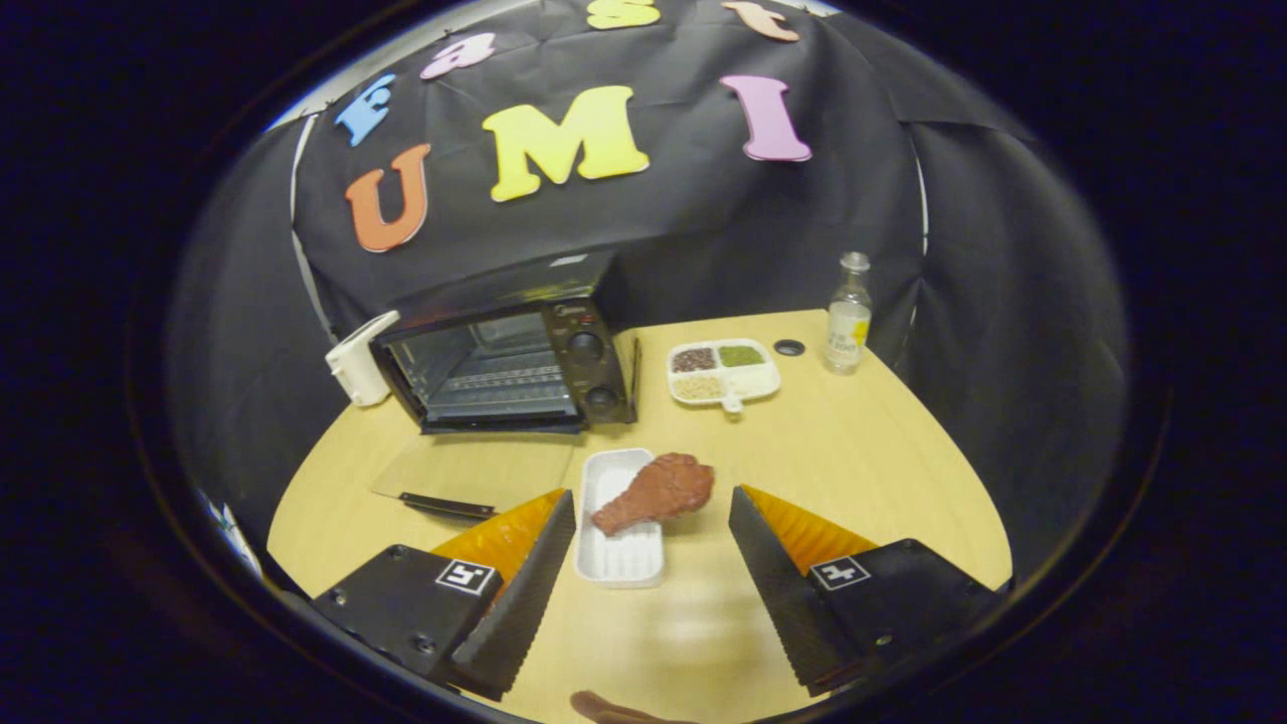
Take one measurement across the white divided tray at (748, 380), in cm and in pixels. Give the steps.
Actual size: about 16.2 cm
Edge pixels: (668, 376), (779, 376)
Size in pixels = 779 - 668 = 111 px
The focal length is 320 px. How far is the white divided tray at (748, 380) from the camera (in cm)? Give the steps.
Distance from the camera = focal length * actual size / size in pixels = 320 * 16.2 / 111 = 46.7 cm
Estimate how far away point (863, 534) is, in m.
0.215
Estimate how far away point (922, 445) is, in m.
0.281
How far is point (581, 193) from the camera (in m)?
0.579
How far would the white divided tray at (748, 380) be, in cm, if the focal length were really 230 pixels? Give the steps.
Distance from the camera = focal length * actual size / size in pixels = 230 * 16.2 / 111 = 33.6 cm
